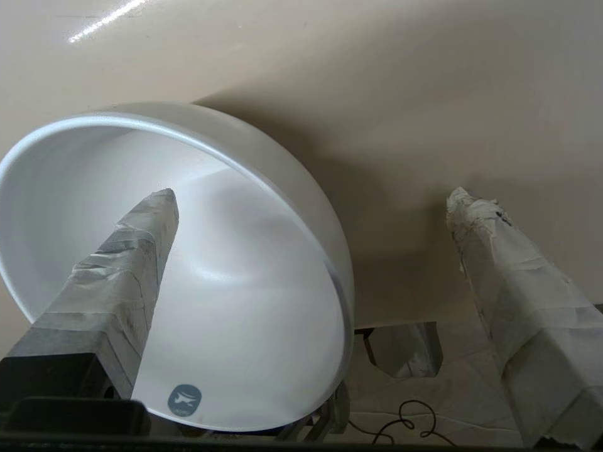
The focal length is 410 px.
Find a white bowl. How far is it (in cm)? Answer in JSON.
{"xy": [250, 334], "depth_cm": 14.0}
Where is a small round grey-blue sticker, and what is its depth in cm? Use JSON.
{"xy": [186, 394], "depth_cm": 13.6}
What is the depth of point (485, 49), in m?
0.116
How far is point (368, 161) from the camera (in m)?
0.142
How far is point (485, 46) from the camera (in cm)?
11.6
